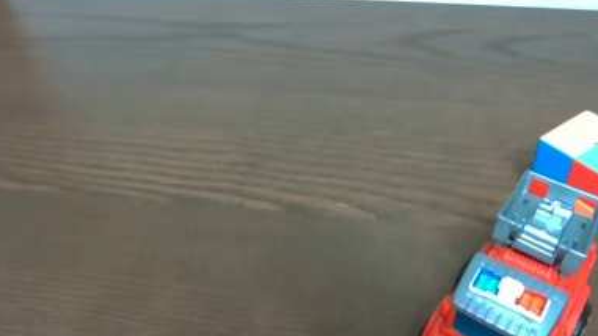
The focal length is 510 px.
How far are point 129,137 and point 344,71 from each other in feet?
0.631

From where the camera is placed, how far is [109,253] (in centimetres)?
32.5

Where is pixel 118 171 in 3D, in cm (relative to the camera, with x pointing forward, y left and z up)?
(38.7, 12.8, -0.3)

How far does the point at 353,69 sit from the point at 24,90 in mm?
296

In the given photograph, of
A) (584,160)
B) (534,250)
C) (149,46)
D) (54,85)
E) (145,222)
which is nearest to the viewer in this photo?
(534,250)

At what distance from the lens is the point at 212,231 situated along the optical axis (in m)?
0.330

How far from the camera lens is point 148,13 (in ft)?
2.001

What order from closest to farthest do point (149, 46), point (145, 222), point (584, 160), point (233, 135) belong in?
point (584, 160), point (145, 222), point (233, 135), point (149, 46)

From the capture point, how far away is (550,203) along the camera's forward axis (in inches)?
8.09

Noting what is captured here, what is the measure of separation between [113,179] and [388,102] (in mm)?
220

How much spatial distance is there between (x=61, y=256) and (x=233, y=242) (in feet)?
0.339

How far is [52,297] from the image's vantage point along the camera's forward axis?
302 mm

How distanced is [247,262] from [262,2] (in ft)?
1.279

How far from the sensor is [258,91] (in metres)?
0.456

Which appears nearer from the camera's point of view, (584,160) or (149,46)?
(584,160)

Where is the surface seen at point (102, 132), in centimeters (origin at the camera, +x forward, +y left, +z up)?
(42.9, 15.4, 2.7)

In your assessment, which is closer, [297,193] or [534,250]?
[534,250]

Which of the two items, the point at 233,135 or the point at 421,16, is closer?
the point at 233,135

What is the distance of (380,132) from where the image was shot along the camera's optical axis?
39.3 cm

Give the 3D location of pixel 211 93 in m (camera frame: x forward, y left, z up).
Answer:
(0.461, 0.074, 0.064)

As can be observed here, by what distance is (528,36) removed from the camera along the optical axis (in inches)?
19.49

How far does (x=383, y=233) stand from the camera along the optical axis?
31.3cm

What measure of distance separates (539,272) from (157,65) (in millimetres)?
415
